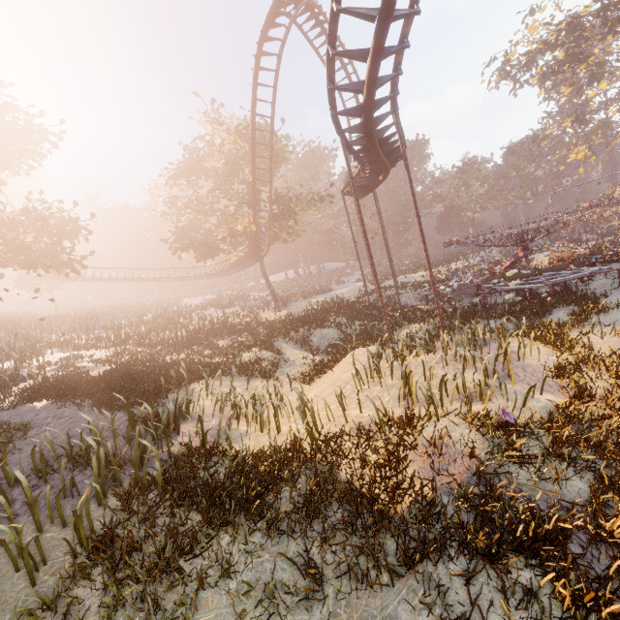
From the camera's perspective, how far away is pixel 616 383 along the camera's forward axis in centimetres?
771

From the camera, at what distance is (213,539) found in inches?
200

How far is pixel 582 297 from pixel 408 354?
9081 mm

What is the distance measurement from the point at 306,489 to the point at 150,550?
8.73ft

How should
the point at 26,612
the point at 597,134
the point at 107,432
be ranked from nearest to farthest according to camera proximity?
1. the point at 26,612
2. the point at 107,432
3. the point at 597,134

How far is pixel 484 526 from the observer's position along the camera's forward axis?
4355mm

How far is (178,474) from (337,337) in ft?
47.1

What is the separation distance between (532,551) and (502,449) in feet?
6.91

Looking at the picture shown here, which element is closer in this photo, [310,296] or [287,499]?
[287,499]

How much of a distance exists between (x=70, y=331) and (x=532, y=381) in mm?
34477

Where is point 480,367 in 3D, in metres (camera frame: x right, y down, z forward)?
(5.68, 1.92, 10.30)

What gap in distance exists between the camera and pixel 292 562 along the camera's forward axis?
4906 mm

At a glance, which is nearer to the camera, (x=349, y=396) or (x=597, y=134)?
(x=349, y=396)

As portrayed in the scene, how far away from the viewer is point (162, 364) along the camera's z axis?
1670cm

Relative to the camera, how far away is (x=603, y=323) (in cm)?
1177

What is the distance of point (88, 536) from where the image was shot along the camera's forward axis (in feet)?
16.4

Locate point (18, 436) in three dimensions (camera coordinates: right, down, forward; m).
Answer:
(-9.56, 4.15, 10.18)

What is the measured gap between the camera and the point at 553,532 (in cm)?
436

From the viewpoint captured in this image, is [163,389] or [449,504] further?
[163,389]

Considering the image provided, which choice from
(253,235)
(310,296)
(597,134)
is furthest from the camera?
(597,134)

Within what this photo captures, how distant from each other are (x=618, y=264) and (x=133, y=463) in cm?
2636

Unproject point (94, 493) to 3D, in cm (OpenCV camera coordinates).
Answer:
(-463, 395, 666)

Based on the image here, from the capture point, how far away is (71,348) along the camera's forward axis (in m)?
23.8
